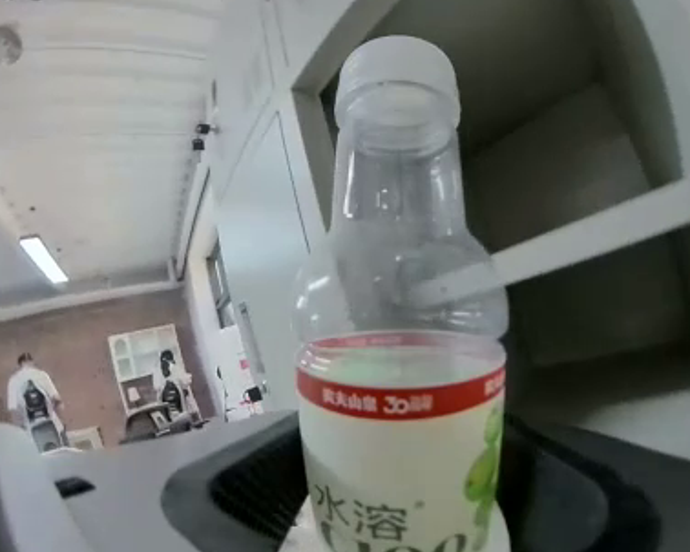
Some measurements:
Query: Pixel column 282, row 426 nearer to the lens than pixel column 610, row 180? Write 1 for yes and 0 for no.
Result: 1
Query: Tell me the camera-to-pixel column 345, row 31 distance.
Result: Somewhere near 18.3 centimeters.
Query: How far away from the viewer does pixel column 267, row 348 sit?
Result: Depth: 35.4 centimeters.
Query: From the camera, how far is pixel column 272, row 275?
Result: Close to 30.6 centimeters.
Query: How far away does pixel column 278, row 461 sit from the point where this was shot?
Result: 6.5 centimeters from the camera.
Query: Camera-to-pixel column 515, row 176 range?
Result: Close to 41.1 centimeters.
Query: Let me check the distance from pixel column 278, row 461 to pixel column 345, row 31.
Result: Roughly 27.1 centimeters.
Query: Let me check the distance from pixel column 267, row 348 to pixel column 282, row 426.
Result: Straight line: 29.7 centimeters.
